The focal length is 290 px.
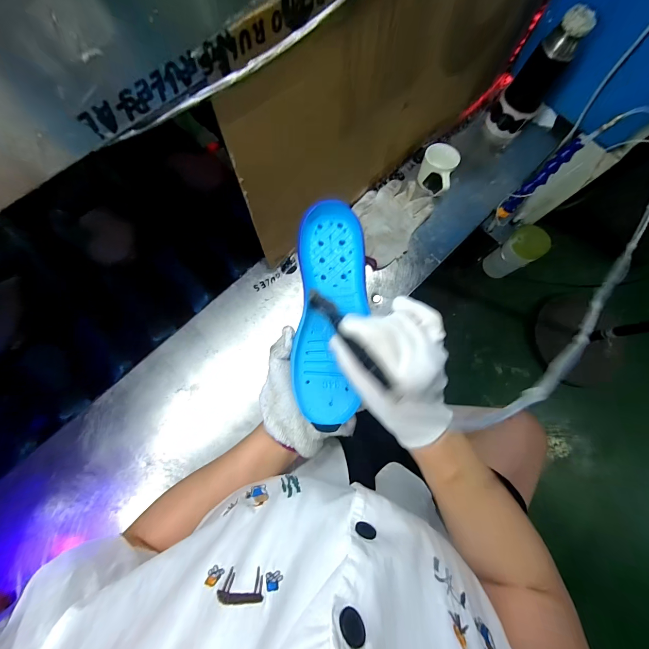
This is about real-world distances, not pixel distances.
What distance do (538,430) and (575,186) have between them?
0.589m

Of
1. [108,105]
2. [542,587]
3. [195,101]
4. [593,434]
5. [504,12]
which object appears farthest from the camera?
[593,434]

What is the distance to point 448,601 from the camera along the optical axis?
211 mm

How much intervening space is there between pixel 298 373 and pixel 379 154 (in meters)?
0.420

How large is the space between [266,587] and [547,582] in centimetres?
26.7

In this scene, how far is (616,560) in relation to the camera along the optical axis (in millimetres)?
1336

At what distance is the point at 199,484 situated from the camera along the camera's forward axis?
32.0 centimetres

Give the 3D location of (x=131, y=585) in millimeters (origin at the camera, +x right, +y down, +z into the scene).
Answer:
(-112, 151, 165)

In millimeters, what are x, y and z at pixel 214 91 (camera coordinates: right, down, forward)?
(-87, -184, 225)

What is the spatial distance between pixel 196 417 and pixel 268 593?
1.163ft

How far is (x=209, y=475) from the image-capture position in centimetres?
32.6

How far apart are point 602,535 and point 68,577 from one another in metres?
2.093

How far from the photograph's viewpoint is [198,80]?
8.35 inches

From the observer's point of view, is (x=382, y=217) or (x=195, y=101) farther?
(x=382, y=217)

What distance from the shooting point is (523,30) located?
533 mm

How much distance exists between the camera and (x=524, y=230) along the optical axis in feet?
2.033

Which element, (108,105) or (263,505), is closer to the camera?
(108,105)

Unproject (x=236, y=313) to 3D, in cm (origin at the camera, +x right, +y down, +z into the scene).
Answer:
(-16.2, -1.9, 52.5)

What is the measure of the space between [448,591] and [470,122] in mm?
793

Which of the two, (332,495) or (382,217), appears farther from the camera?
(382,217)

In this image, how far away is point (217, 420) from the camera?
0.485 meters

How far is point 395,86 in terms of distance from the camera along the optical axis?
1.307 ft

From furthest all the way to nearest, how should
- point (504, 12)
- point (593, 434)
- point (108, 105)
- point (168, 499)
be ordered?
point (593, 434)
point (504, 12)
point (168, 499)
point (108, 105)
